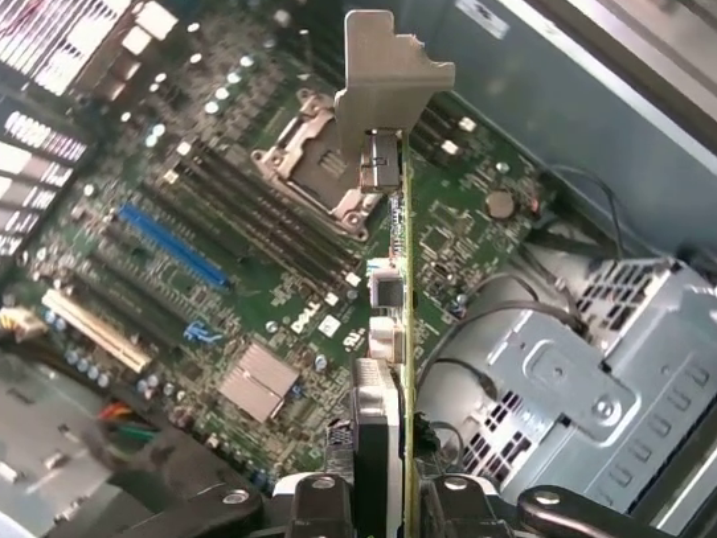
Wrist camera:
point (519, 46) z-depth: 27.2 cm
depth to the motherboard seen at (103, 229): 37.5 cm
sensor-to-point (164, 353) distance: 37.6 cm
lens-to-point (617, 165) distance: 30.8 cm
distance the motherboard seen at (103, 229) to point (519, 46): 29.9 cm
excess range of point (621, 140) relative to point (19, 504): 3.7 cm
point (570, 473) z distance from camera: 30.3 cm
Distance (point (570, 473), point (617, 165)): 18.4 cm
